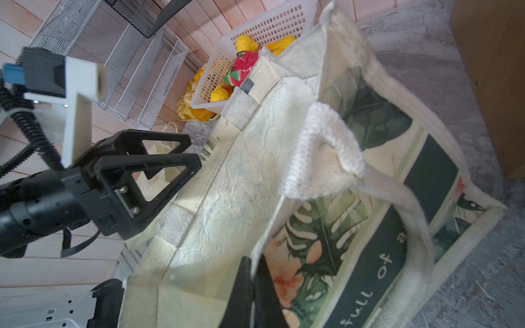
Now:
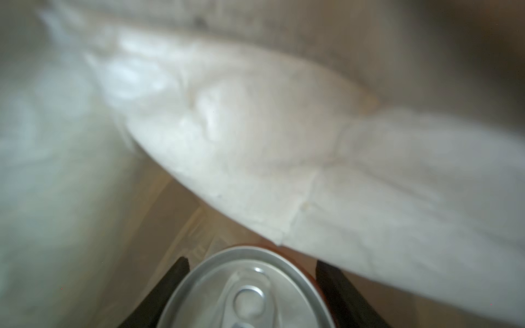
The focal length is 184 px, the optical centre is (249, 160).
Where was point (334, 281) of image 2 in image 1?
on the gripper
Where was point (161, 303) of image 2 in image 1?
on the gripper
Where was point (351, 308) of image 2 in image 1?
on the gripper
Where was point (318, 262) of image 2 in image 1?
on the gripper
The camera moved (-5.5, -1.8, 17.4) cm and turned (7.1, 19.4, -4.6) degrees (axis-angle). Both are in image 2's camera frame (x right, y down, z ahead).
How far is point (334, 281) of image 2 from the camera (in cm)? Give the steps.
Same point in image 1: it moves with the camera, so can't triangulate
Estimated depth ≈ 7.2 cm
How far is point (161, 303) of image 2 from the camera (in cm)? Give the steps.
Same point in image 1: it moves with the camera, so can't triangulate
Estimated depth ≈ 6.5 cm
